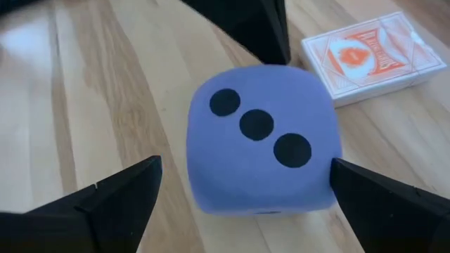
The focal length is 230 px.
**Question:** The purple dotted die seen at (x=263, y=141): how do the jaws need to move on all three axes to get there? Reply in plain English.
**Answer:** Measured from the fingertips in the gripper frame, the purple dotted die seen at (x=263, y=141) lies 0.007 m to the right, 0.012 m up and 0.001 m forward.

